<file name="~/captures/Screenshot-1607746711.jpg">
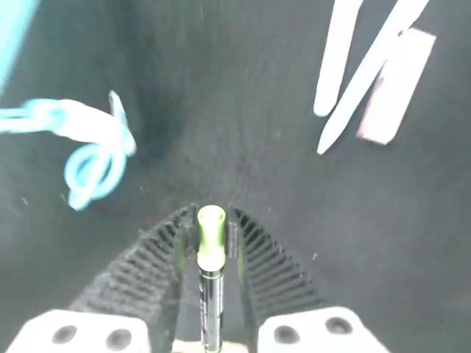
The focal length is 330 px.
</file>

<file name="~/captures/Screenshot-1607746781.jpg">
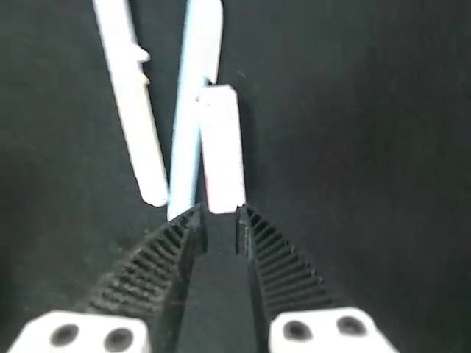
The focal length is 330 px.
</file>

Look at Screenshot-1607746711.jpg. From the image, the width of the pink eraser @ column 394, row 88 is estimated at 24 mm.
